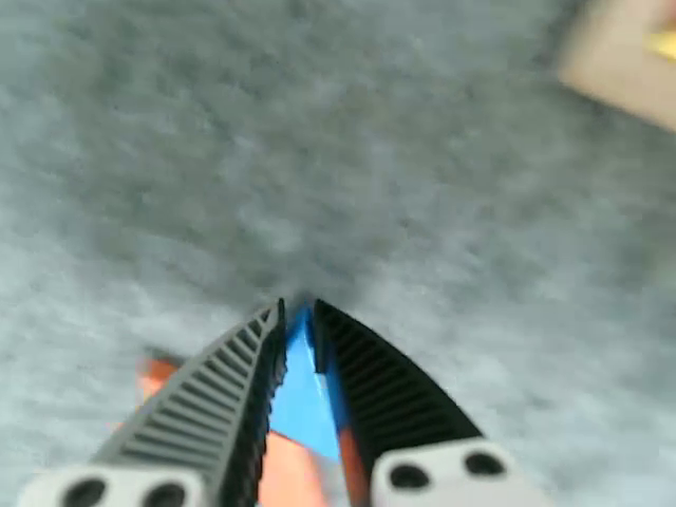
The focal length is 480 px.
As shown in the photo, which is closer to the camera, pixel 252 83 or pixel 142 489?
pixel 142 489

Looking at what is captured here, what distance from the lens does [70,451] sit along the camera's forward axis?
168 mm

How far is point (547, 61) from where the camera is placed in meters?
0.11

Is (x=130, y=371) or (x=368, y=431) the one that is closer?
(x=368, y=431)

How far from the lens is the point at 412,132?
121 mm

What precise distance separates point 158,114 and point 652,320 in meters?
0.15

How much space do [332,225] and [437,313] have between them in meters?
0.04

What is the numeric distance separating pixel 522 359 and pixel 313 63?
0.10 m

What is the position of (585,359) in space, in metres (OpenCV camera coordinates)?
(0.078, 0.033, 0.146)

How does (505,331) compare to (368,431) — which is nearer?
(368,431)

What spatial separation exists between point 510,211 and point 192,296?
0.09 meters

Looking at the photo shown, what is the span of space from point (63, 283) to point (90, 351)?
2.4 centimetres

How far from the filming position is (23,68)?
11.6 cm

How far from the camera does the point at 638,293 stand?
0.14 meters

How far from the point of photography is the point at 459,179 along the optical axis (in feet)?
0.41

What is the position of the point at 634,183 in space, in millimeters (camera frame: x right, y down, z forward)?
(78, -17, 124)

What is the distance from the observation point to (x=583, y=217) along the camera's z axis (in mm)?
128

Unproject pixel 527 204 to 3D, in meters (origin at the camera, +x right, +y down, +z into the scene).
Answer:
(0.053, -0.012, 0.127)

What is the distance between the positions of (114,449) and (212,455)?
1.6 cm

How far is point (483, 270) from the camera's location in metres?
0.14

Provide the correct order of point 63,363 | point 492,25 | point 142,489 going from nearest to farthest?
point 142,489 < point 492,25 < point 63,363

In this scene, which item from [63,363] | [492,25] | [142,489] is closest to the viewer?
[142,489]

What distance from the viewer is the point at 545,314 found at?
14.0 cm
